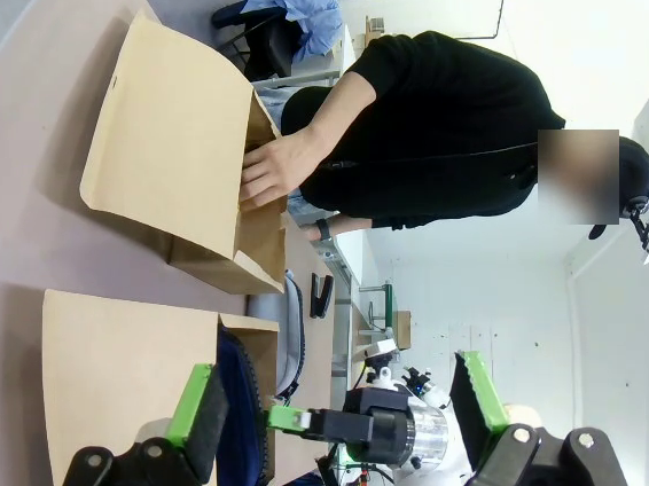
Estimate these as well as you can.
Query: Which is nearer in depth, pixel (556, 299) or the small black stapler at (321, 295)? Format: JSON
Result: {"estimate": "small black stapler at (321, 295)"}
Query: For this image, determine the depth of pixel (138, 186). Report lengths in millimetres. Format: JSON
Result: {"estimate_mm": 352}
Query: In terms of distance to the camera, which is greater: pixel (644, 407) or pixel (236, 415)? Format: JSON
Result: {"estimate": "pixel (644, 407)"}
Query: Range to pixel (396, 2)? Report lengths in millimetres. Format: JSON
Result: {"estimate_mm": 2447}
